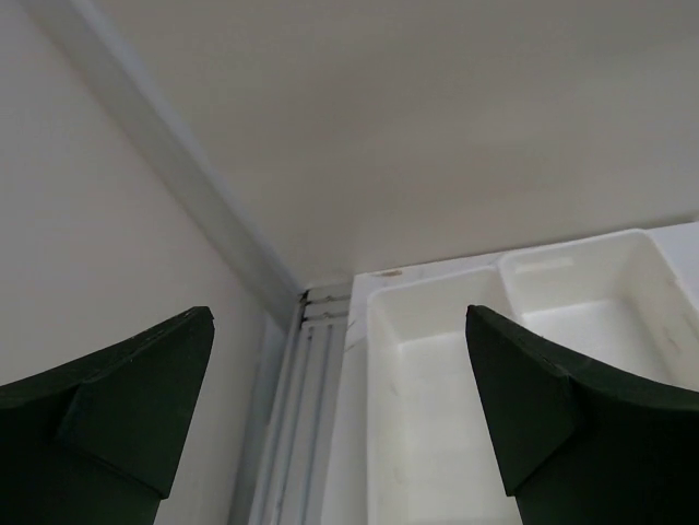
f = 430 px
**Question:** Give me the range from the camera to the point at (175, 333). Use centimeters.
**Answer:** It's roughly 12 cm from the lens.

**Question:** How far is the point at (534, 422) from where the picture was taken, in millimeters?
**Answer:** The point at (534, 422) sits about 94 mm away.

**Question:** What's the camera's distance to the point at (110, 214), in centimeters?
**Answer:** The camera is 42 cm from the point at (110, 214).

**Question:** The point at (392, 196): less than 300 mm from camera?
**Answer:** No

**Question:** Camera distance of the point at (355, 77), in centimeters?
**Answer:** Roughly 39 cm.

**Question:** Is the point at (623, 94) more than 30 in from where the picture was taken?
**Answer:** No

